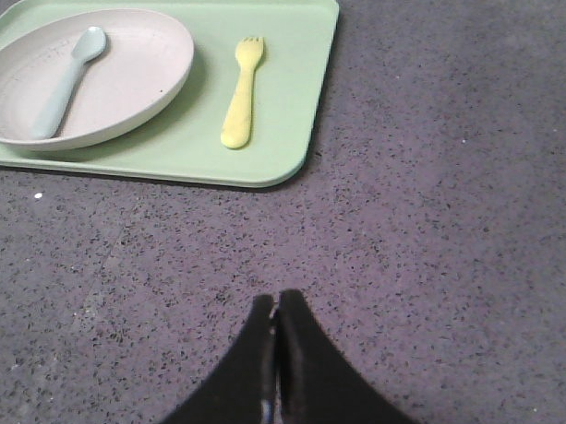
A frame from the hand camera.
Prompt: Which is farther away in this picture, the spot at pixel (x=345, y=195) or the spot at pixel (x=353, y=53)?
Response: the spot at pixel (x=353, y=53)

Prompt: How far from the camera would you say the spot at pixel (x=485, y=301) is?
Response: 25.7 centimetres

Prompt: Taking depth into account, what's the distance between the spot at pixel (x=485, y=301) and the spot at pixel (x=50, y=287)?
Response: 26.0 centimetres

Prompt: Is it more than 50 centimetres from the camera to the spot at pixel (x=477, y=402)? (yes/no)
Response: no

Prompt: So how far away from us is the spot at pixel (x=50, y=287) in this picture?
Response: 28.7 centimetres

